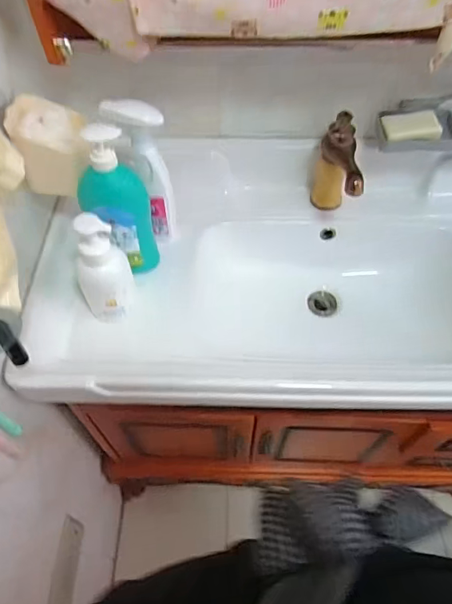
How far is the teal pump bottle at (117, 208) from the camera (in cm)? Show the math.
Edge pixels: (88, 124), (138, 273)
Actual size ≈ 25.0 cm
Size in pixels = sqrt((138 - 88)^2 + (273 - 124)^2) = 157 px
Focal length ≈ 460 px
Distance from the camera = focal length * actual size / size in pixels = 460 * 25.0 / 157 = 73.2 cm
